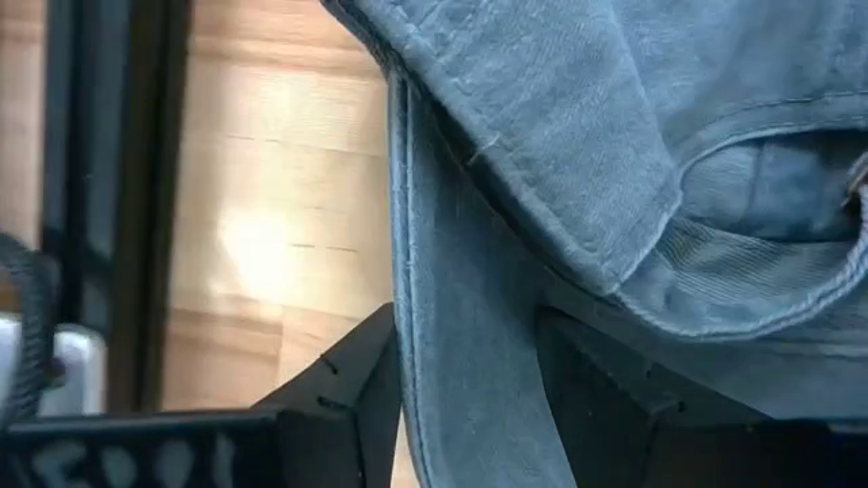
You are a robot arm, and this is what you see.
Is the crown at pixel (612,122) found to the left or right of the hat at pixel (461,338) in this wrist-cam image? right
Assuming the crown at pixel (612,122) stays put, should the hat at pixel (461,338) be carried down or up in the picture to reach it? up
